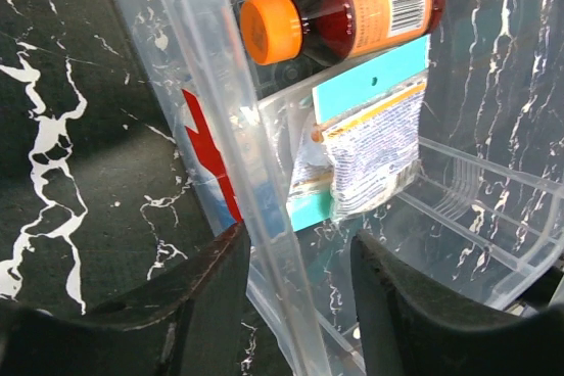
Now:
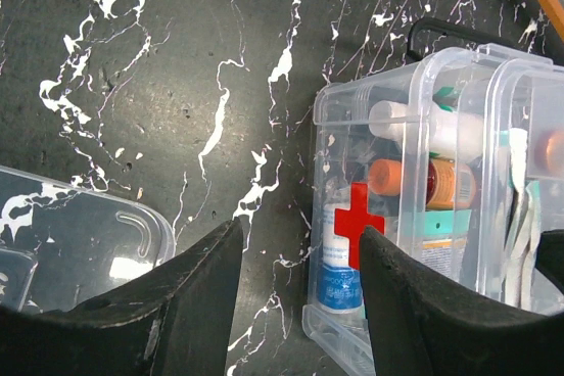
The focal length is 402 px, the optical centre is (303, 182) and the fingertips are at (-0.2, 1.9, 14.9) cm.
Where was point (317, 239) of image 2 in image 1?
[190, 162]
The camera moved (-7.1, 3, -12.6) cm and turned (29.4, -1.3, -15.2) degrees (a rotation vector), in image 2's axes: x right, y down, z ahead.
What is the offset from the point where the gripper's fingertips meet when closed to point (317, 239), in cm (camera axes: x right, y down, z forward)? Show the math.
Match in image 1: (190, 162)
Lens distortion: small
Corrected for the turn = (190, 162) rotated by (-29.4, 1.3, 15.2) degrees = (170, 347)
Parallax in x = 170 - 317 = -147 px
Pixels from centre = 170 - 303 = -133 px
Depth = (focal length * move right - pixels from centre * move ahead) / parallax = (402 * (-7.1) - (-133) * (-12.6)) / (-147) = (-2854.2 - 1675.8) / (-147) = -4530 / (-147) = 30.8 cm
Right of the camera = (x - centre x) * depth / focal length = (317 - 303) * 30.8 / 402 = 1.1 cm
Down from the camera = (y - centre y) * depth / focal length = (239 - 182) * 30.8 / 402 = 4.4 cm
From the fingertips = (right, down, depth) - fingertips = (1.1, 4.4, 30.8) - (-0.2, 1.9, 14.9) = (1.3, 2.5, 15.9) cm
Between the fingers? no
